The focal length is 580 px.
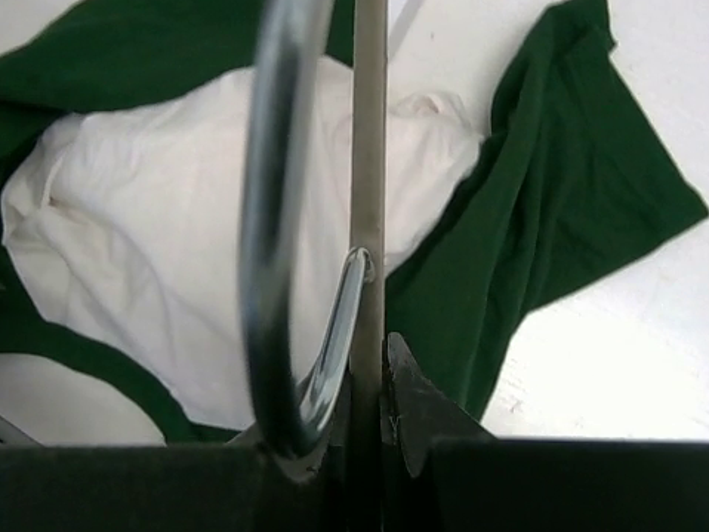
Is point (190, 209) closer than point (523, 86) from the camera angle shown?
Yes

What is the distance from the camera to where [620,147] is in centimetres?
32.7

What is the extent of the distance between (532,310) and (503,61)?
5.93 inches

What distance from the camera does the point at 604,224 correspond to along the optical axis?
32.0 cm

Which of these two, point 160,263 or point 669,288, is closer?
point 160,263

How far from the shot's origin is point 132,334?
288 millimetres

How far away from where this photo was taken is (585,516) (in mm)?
32

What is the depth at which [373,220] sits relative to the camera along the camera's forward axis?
116 millimetres

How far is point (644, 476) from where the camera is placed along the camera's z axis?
0.033m

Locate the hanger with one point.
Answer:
(367,70)

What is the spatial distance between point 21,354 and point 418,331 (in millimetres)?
246

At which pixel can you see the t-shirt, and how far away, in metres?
(188, 233), 0.271 metres

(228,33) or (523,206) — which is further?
(228,33)

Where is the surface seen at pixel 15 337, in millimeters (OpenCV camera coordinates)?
(-198, 41, 344)

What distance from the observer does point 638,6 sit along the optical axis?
0.342 meters

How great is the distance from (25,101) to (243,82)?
122 millimetres

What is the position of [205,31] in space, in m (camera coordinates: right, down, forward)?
(-0.086, -0.134, 0.331)

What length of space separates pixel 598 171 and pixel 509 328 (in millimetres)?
106

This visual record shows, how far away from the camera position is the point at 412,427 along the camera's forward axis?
0.084 meters
